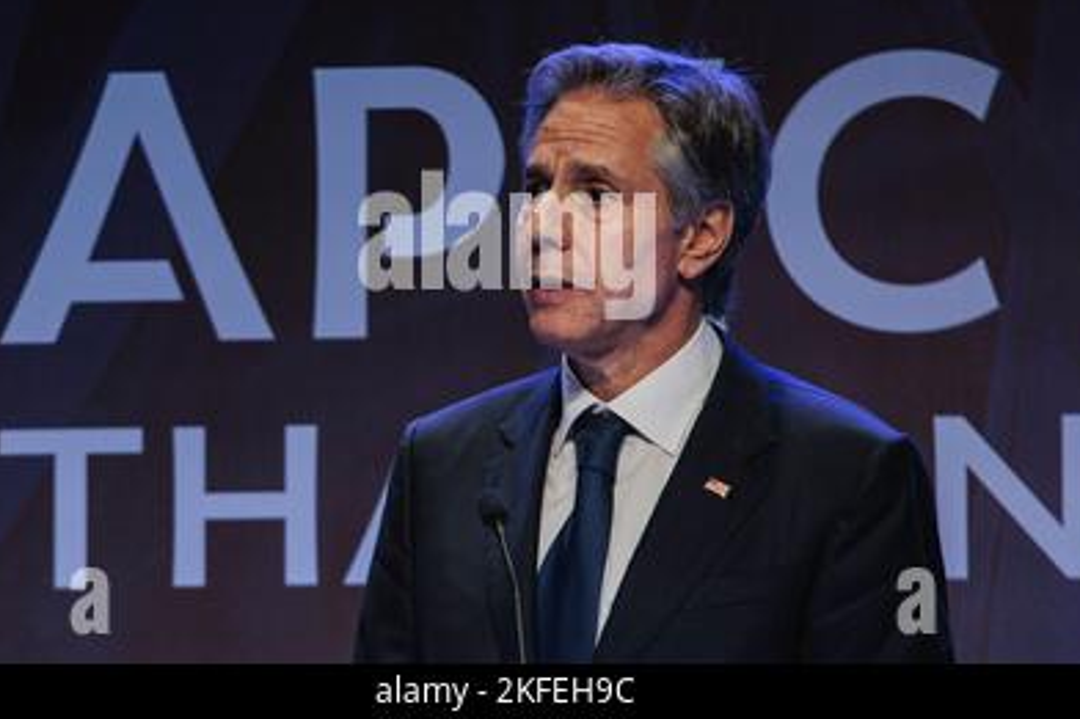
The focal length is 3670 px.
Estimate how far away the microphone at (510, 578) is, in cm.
436.3
